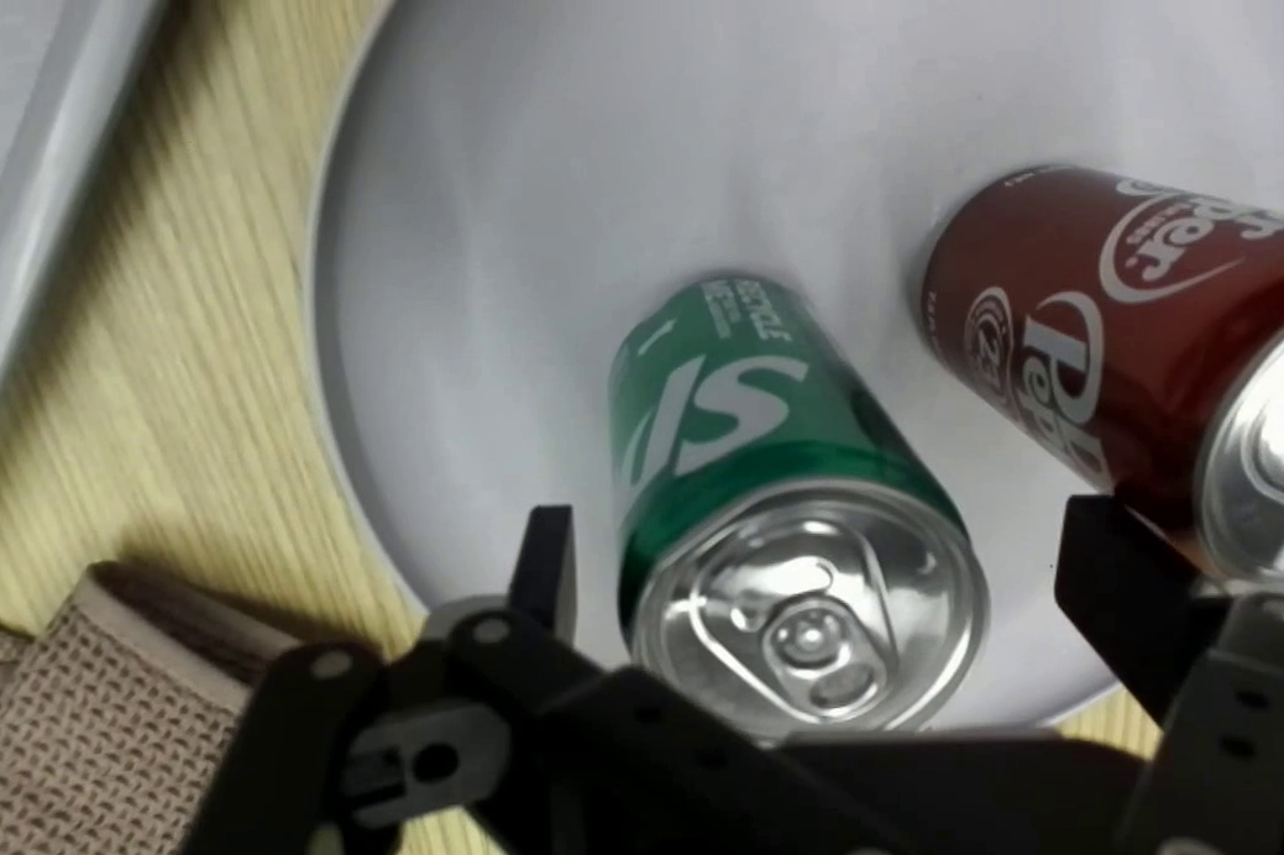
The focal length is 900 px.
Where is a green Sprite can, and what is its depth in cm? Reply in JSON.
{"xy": [802, 582], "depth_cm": 13.2}
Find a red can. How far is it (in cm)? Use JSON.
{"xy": [1186, 329], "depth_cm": 13.5}
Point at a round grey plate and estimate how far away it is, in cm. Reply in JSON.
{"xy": [593, 150], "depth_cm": 20.5}
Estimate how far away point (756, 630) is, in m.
0.14
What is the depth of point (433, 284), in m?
0.21
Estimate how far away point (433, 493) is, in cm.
23.2
